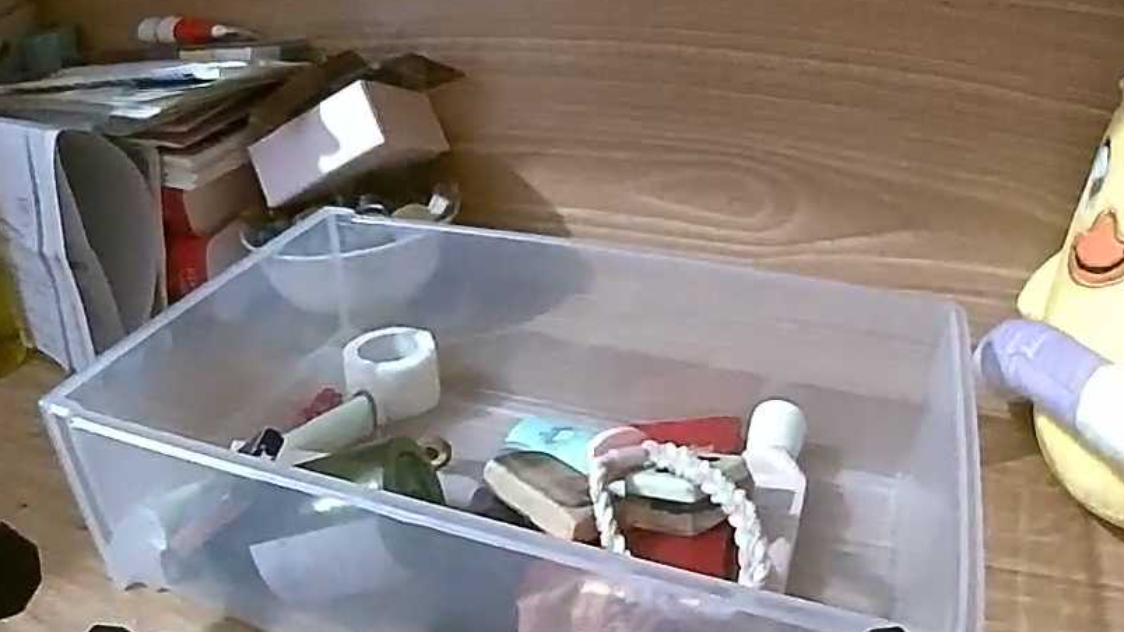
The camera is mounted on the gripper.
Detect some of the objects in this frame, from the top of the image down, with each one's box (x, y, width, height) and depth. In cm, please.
- small white box: [250, 80, 199, 127]; 37.4 cm
- white tape roll: [343, 326, 99, 98]; 33.8 cm
- white bottle: [744, 398, 63, 195]; 29.7 cm
- white braided rope loop: [589, 440, 181, 149]; 24.2 cm

